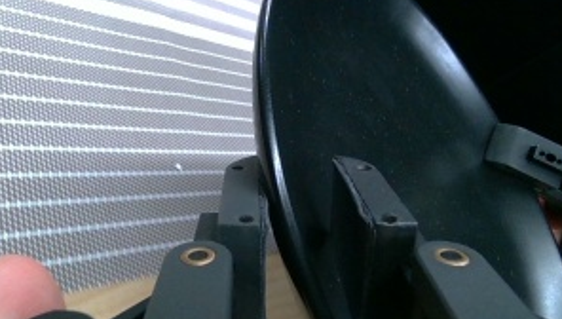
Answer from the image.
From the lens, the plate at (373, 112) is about 7.5 inches away.
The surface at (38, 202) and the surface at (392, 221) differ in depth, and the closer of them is the surface at (392, 221).
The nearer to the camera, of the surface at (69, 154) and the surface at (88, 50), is the surface at (69, 154).
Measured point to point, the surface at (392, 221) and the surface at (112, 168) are 6.0 inches apart.
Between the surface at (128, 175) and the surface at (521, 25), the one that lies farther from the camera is the surface at (521, 25).
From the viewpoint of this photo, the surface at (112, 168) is 7.6 inches away.
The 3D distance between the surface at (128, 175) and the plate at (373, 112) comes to 4.7 inches.
